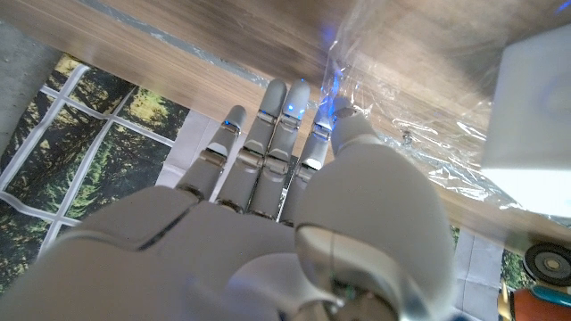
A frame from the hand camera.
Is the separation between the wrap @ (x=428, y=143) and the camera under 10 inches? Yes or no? yes
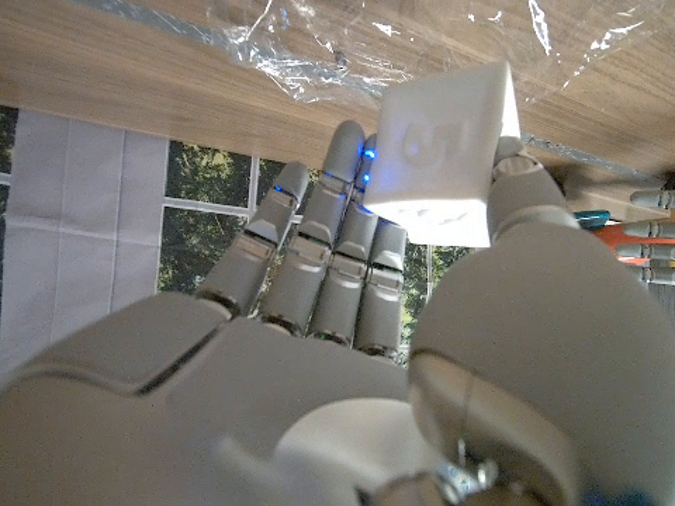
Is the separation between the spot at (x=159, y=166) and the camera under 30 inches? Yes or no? yes
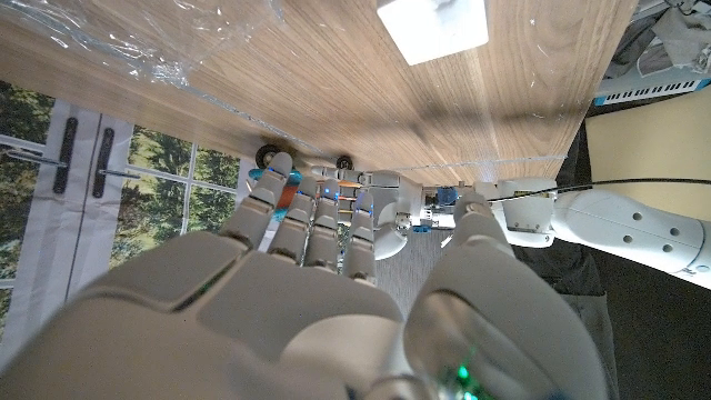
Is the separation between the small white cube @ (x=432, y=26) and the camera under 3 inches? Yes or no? no
